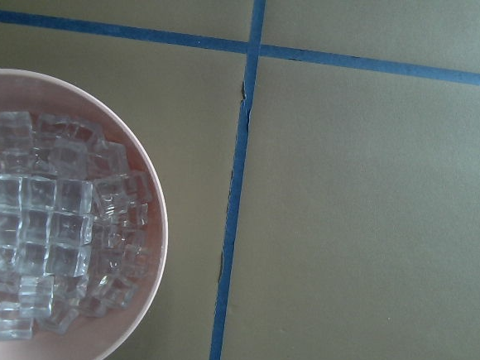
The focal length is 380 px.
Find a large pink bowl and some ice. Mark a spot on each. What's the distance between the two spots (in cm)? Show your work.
Large pink bowl: at (51, 357), depth ≈ 26.8 cm
Ice: at (11, 327), depth ≈ 28.1 cm
Difference in the image plane ≈ 4.0 cm
Depth difference = 28.1 − 26.8 = 1.3 cm
Total distance = √(difference in the image plane² + depth difference²) = √(4.0² + 1.3²) = 4.2 cm
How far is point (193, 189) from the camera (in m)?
0.335
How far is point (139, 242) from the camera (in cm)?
29.1
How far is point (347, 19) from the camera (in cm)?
33.1
